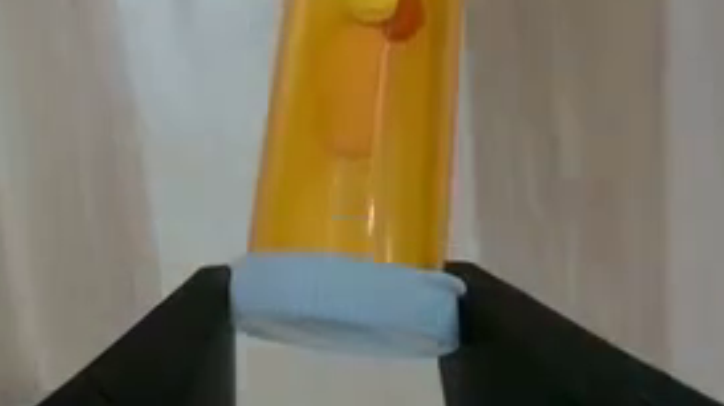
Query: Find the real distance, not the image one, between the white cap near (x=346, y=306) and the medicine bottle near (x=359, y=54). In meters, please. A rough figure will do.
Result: I get 0.03 meters.
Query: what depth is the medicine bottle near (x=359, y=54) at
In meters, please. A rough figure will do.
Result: Roughly 0.10 meters from the viewpoint.
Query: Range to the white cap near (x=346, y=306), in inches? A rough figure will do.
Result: It's 3 inches away.
